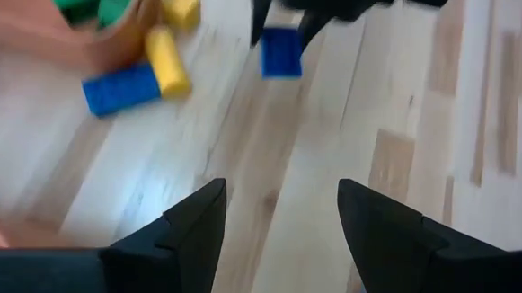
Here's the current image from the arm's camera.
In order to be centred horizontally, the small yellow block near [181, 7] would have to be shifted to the right.
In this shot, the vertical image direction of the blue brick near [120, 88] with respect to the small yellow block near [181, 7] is down.
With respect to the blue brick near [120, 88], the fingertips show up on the right side of the frame.
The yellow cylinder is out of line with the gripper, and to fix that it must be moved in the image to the right.
